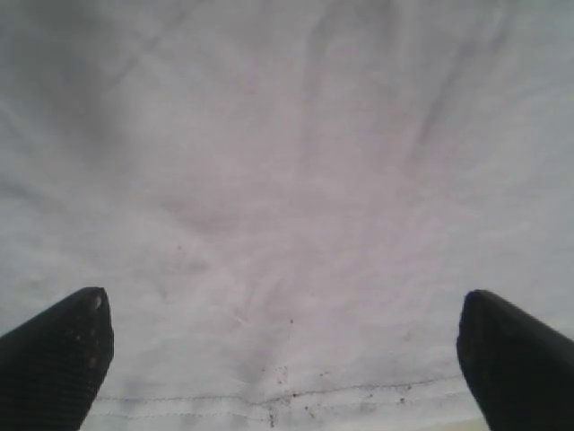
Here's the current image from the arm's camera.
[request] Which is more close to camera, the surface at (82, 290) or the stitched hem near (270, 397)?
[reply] the surface at (82, 290)
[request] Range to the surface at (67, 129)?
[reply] around 14.2cm
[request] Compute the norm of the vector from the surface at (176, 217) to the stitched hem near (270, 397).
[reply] around 8.0cm
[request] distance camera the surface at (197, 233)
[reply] around 15.3cm
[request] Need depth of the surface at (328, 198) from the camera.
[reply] around 14.9cm
